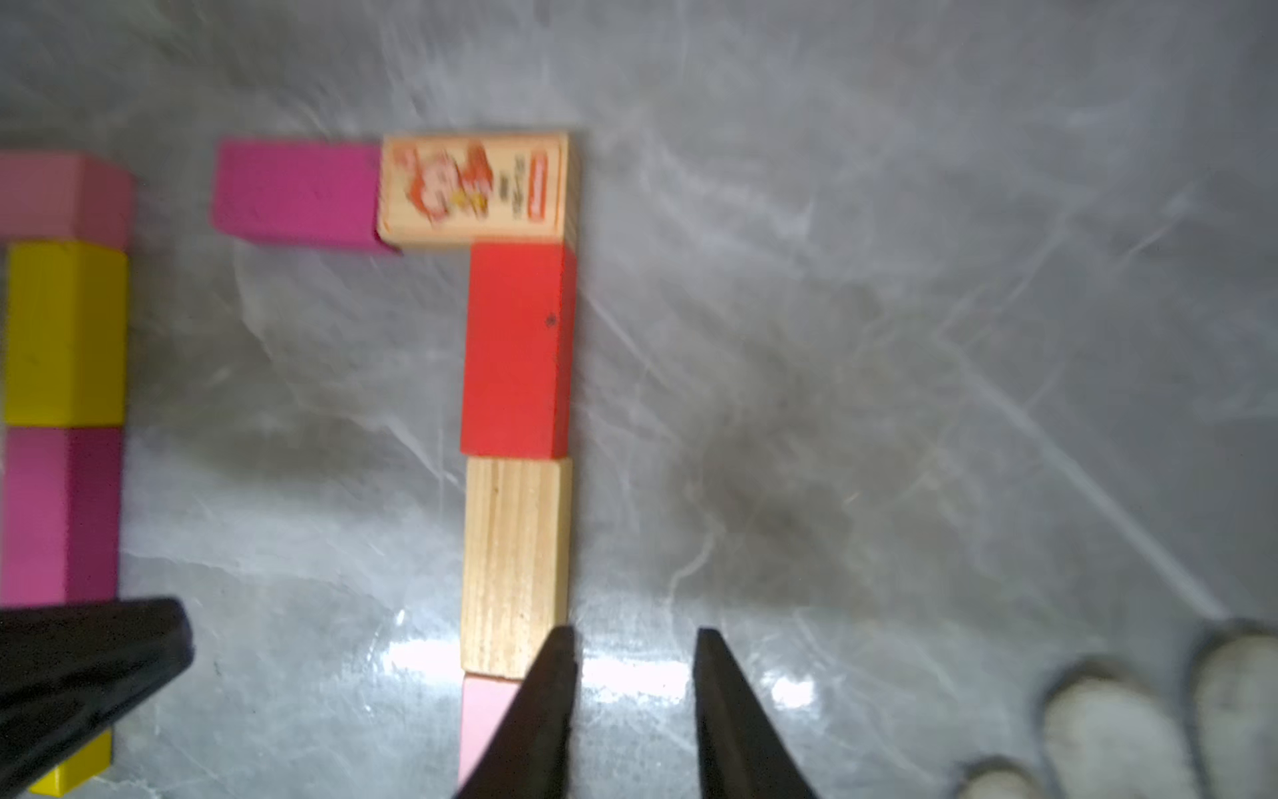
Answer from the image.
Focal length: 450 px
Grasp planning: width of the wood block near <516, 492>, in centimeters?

3.1 cm

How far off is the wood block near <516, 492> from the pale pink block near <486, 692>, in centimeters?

5.5 cm

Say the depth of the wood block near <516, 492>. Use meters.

0.132 m

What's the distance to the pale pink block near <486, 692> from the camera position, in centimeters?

13.2 cm

